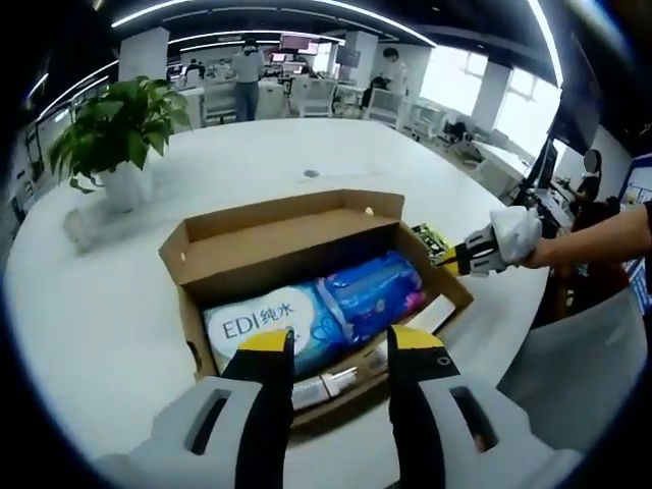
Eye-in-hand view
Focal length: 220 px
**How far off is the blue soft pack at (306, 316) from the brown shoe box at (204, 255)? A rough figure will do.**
149 mm.

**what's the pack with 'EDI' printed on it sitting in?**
an open cardboard box

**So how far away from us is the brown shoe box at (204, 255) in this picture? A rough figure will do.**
235 mm.

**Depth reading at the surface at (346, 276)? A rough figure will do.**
264 mm.

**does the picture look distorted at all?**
yes, it has a strong fisheye curve with dark corners, and it's a bit soft.

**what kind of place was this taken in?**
it looks like an open-plan office with desks, chairs and a few people in the background.

